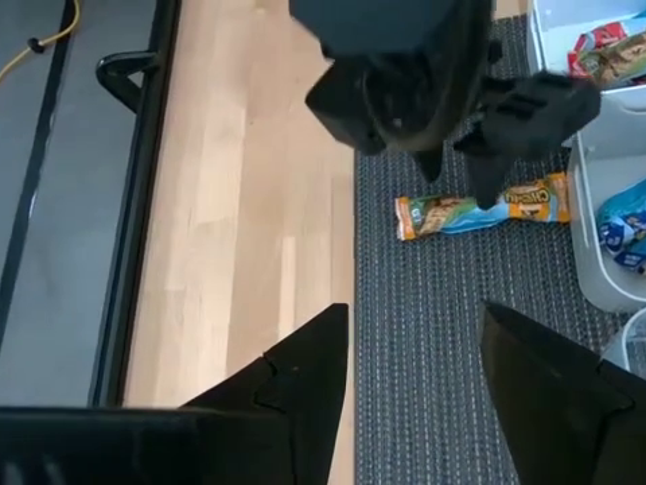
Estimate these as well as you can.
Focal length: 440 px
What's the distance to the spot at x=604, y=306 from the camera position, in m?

About 0.299 m

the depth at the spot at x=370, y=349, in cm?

About 36.3 cm

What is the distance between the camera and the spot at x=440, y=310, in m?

About 0.355 m

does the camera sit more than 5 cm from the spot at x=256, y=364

Yes

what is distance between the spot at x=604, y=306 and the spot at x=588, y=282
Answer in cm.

About 2.2 cm

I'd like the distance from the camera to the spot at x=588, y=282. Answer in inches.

About 11.8 in

